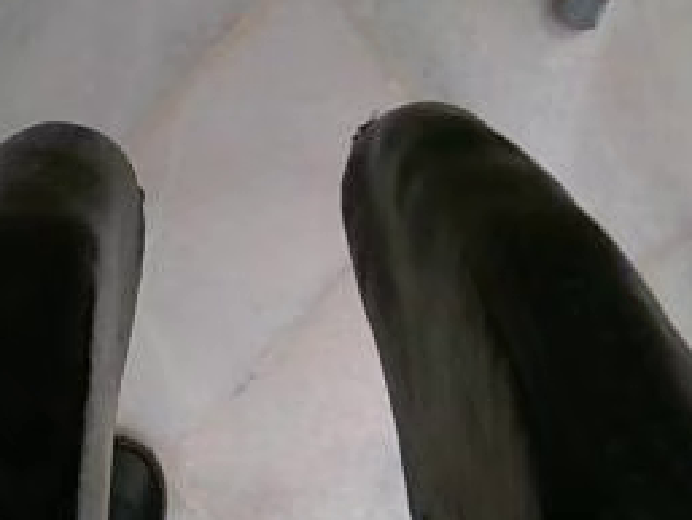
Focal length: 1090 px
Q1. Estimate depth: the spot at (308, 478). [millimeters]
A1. The camera is 652 millimeters from the spot at (308, 478).

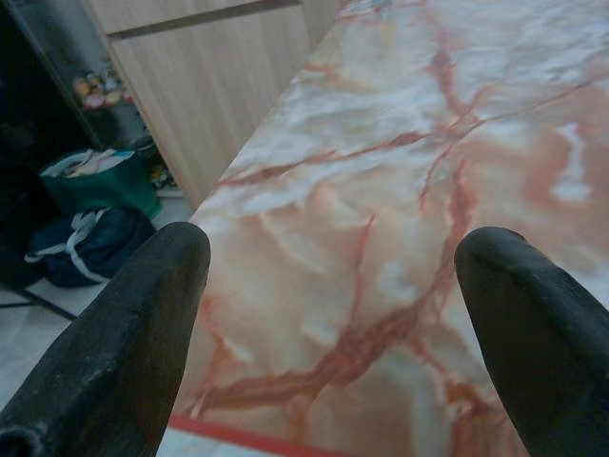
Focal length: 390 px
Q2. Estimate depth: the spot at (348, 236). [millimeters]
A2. The camera is 184 millimeters from the spot at (348, 236).

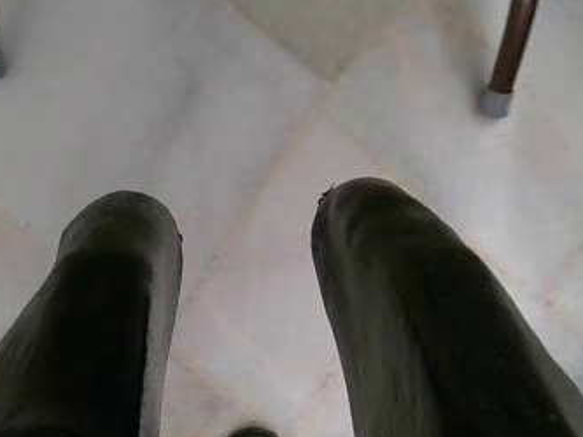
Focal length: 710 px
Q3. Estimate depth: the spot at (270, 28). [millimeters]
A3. The camera is 676 millimeters from the spot at (270, 28).

